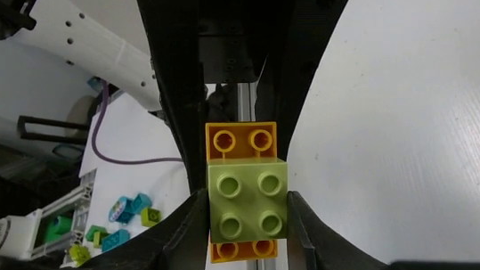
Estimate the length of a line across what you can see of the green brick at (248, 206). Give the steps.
Real size ≈ 3.3 cm
Opposite edges: (247, 159), (249, 241)
Size in the image = √((249 − 247)² + (241 − 159)²) = 82 px
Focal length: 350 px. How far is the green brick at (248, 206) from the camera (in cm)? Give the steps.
Depth = focal length × real size ÷ size in the image = 350 × 3.3 ÷ 82 = 14.1 cm
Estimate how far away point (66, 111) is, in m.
2.594
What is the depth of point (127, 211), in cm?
70.7
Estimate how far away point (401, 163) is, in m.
0.410
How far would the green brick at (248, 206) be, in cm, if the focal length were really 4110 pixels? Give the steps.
Depth = focal length × real size ÷ size in the image = 4110 × 3.3 ÷ 82 = 165.4 cm
